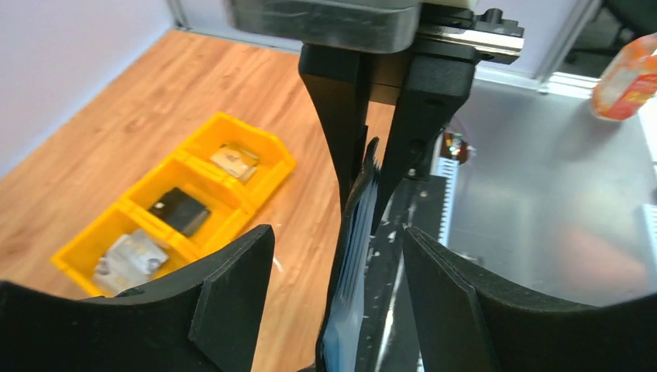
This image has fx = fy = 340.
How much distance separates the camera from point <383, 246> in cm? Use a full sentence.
In this image, the depth of point <383, 246> is roughly 56.9 centimetres.
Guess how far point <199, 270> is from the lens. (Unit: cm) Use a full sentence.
Judging by eye, point <199, 270> is 9.2 centimetres from the camera.
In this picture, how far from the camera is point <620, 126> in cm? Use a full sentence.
The camera sees point <620, 126> at a depth of 72.5 centimetres.
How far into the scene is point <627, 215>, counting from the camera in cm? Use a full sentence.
Point <627, 215> lies at roughly 59.9 centimetres from the camera.
